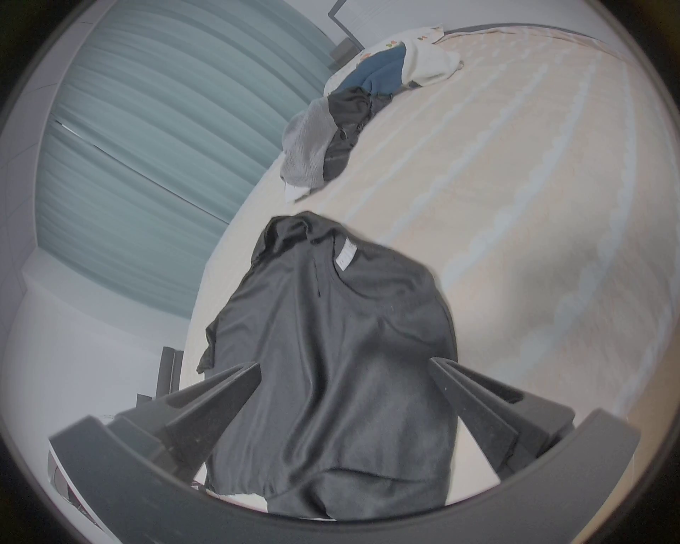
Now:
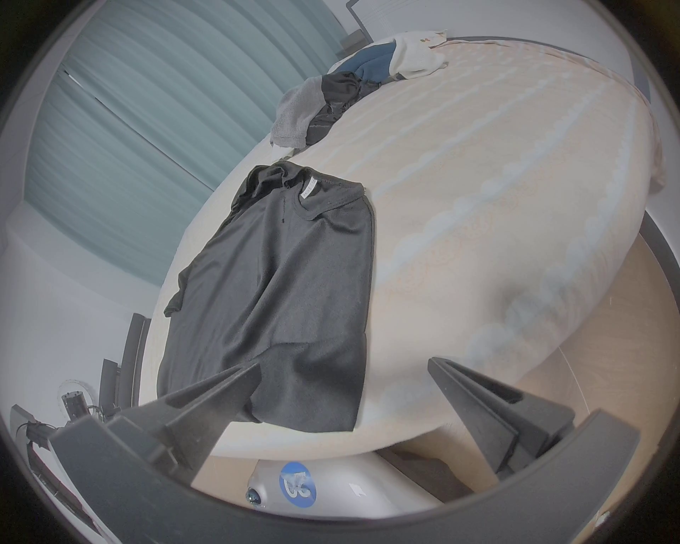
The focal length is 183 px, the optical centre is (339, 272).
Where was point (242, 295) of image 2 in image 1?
[287, 387]
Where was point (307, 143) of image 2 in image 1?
[325, 180]
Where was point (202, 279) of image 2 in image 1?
[232, 342]
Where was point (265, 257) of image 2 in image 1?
[308, 349]
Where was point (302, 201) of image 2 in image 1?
[341, 273]
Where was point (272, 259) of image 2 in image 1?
[317, 350]
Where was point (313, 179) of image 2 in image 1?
[350, 243]
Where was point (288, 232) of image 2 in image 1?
[330, 315]
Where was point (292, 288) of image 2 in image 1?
[354, 402]
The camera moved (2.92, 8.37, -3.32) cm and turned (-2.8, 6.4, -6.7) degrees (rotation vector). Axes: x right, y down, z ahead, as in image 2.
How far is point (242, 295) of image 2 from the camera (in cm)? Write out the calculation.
Same point in image 1: (287, 387)
Lens distortion: too large to triangulate
Depth by eye ≈ 21.5 cm
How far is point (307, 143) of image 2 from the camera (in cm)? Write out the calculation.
Same point in image 1: (325, 180)
Lens distortion: too large to triangulate
Depth by eye ≈ 34.0 cm
